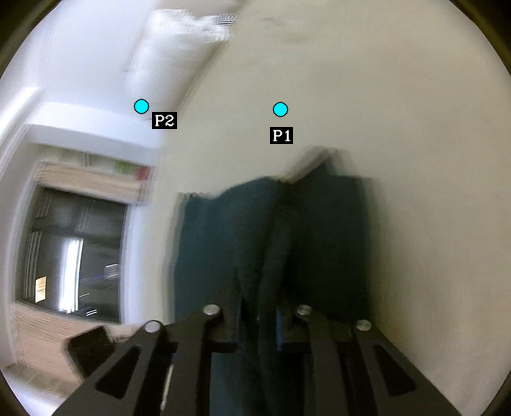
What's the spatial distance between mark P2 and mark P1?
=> Roughly 107.4 centimeters
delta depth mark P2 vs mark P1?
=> Roughly 64.8 centimeters
